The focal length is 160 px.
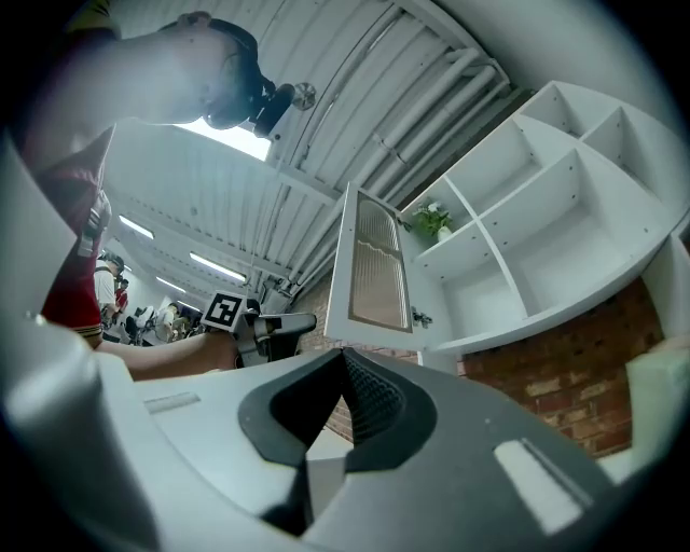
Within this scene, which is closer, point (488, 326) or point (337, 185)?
point (488, 326)

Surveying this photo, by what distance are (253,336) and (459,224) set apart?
88.8cm

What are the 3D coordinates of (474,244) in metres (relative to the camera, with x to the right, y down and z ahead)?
(0.453, -0.099, 0.481)

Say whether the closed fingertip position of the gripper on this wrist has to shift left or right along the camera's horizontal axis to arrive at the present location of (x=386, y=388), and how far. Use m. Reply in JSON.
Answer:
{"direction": "right", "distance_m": 0.026}

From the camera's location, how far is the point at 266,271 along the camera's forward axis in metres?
2.915

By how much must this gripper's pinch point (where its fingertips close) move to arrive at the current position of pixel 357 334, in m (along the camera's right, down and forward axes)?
(0.032, 0.082, 0.232)

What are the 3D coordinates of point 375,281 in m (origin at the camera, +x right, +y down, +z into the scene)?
(0.083, 0.027, 0.446)

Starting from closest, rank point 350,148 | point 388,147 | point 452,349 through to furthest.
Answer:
point 452,349 < point 388,147 < point 350,148

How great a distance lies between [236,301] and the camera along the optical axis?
23.6 cm

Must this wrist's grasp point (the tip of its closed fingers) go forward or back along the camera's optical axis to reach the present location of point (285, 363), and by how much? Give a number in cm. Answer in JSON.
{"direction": "back", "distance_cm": 2.5}

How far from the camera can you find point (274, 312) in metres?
4.222

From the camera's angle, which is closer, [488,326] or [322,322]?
[488,326]

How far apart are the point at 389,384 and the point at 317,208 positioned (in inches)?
83.12

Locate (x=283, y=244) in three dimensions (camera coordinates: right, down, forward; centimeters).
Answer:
(-103.5, -46.4, 256.0)

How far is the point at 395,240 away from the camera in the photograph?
610mm

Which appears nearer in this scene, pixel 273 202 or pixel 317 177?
pixel 317 177

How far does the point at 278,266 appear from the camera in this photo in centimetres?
305.8

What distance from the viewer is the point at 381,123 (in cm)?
112.5

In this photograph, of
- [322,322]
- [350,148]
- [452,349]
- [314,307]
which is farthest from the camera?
[314,307]

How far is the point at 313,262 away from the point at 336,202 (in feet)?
3.223

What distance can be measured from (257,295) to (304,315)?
459.6cm

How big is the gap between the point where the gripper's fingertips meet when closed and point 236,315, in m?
0.201

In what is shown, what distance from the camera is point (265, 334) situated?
0.240m

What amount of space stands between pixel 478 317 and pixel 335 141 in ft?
5.668

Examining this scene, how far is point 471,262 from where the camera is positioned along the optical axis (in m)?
0.556

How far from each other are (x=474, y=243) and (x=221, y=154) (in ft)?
7.844

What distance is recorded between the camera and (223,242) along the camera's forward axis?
2.587m
